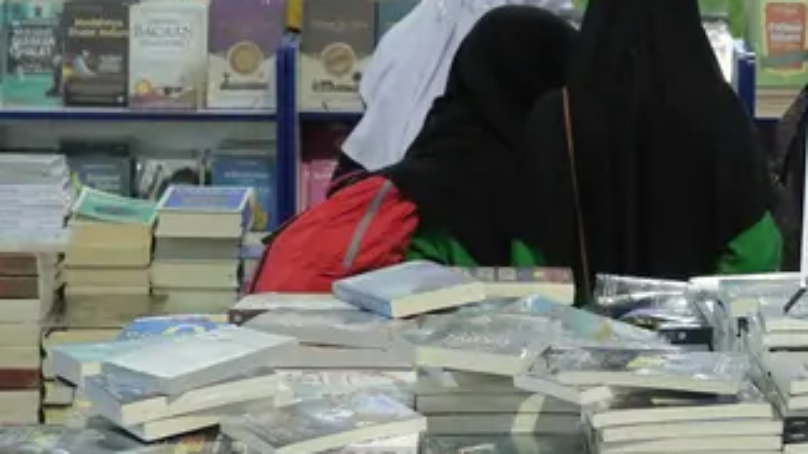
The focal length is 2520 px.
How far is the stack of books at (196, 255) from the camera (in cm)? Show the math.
Endpoints: (202, 185), (202, 310)
True span ≈ 30.2 cm
Apparent span = 310 - 185 = 125 px
Depth = focal length · true span / apparent span = 2520 · 30.2 / 125 = 608.8 cm
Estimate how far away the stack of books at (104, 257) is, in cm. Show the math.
Endpoints: (106, 192), (94, 329)
True span ≈ 33.0 cm
Apparent span = √((106 - 94)² + (329 - 192)²) = 138 px
Depth = focal length · true span / apparent span = 2520 · 33.0 / 138 = 602.6 cm
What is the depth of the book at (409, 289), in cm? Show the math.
Endpoints: (338, 298), (472, 272)
True span ≈ 20.5 cm
Apparent span = √((472 - 338)² + (298 - 272)²) = 136 px
Depth = focal length · true span / apparent span = 2520 · 20.5 / 136 = 379.9 cm
